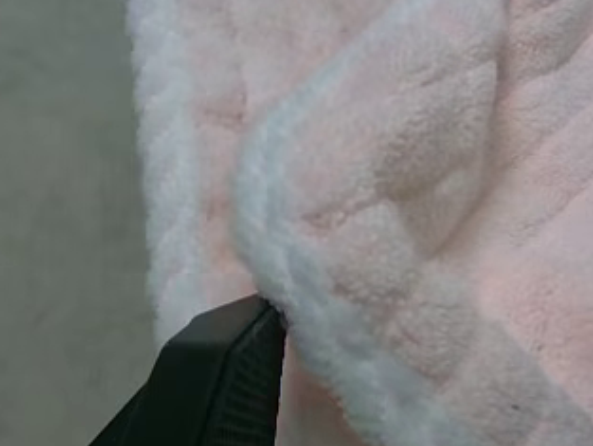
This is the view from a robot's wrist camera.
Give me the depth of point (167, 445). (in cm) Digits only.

6.7

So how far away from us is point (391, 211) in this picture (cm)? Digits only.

9.3

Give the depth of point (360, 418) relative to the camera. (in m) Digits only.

0.086

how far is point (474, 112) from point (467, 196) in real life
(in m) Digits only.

0.012

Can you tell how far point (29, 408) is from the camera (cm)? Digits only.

11.9

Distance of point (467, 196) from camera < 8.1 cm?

No

